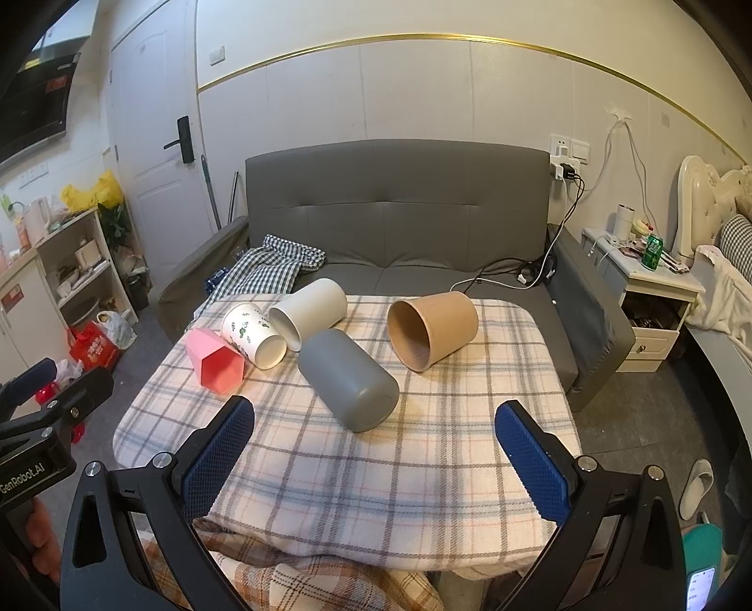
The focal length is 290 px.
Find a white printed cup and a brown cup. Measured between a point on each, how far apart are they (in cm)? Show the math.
White printed cup: pixel (252, 335), depth ≈ 34.2 cm
Brown cup: pixel (433, 329), depth ≈ 30.6 cm
Difference across the image ≈ 21.7 cm
Depth difference = 34.2 - 30.6 = 3.6 cm
Distance = sqrt(difference across the image^2 + depth difference^2) = sqrt(21.7^2 + 3.6^2) = 22.0 cm
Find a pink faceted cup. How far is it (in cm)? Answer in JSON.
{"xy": [214, 362], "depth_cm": 31.4}
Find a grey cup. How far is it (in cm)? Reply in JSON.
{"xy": [348, 379], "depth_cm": 26.8}
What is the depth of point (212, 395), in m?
0.328
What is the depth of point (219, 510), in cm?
20.3
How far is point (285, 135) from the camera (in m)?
0.967
